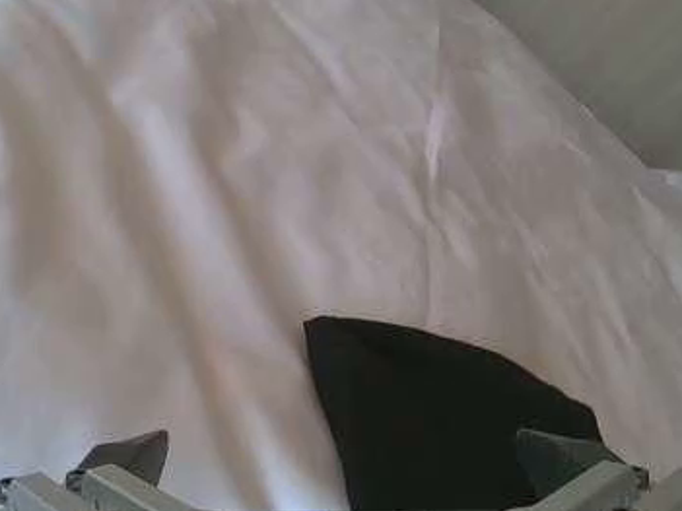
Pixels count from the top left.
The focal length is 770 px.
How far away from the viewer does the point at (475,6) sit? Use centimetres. approximately 128.9 cm
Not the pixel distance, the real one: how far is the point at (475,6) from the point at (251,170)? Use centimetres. approximately 99.8 cm
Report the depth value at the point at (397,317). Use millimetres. approximately 381 mm
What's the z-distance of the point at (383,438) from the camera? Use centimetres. approximately 30.8 cm
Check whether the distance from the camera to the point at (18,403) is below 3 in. nope
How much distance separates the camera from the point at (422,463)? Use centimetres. approximately 31.3 cm
